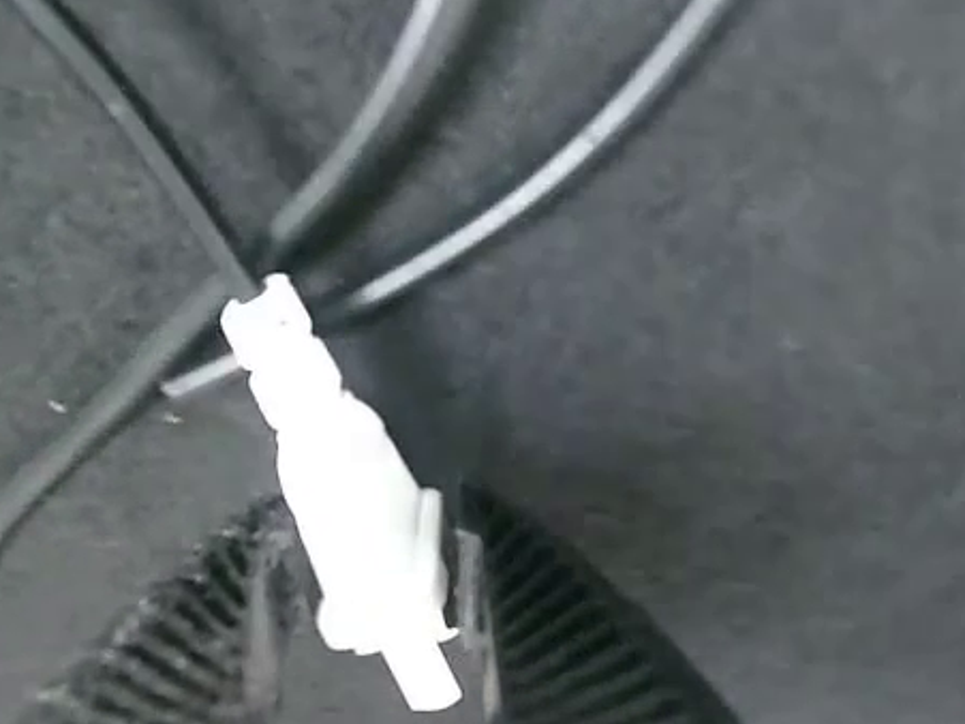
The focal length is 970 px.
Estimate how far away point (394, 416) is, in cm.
12.3
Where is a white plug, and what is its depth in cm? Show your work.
Pixel: (369, 525)
Endpoints: (287, 278), (427, 710)
Size in pixels = √((427 − 287)² + (710 − 278)²) = 454 px
Real size ≈ 5.7 cm
Depth = focal length × real size ÷ size in pixels = 970 × 5.7 ÷ 454 = 12.2 cm
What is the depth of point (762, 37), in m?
0.093
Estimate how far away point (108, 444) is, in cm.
13.2
